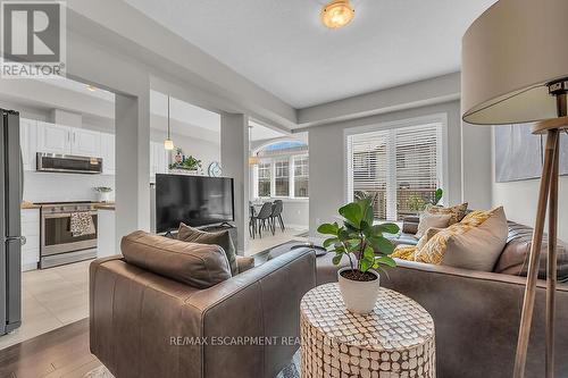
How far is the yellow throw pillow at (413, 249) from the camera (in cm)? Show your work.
Opposite edges: (391, 256), (443, 228)
Actual span ~ 41.8 cm
Apparent span = sqrt((443 - 391)**2 + (256 - 228)**2) = 59 px
Focal length ~ 250 px
Depth = focal length * actual span / apparent span = 250 * 41.8 / 59 = 177.1 cm
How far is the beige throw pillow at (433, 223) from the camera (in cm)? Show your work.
Opposite edges: (418, 224), (449, 224)
Actual span ~ 32.9 cm
Apparent span = 449 - 418 = 31 px
Depth = focal length * actual span / apparent span = 250 * 32.9 / 31 = 265.3 cm
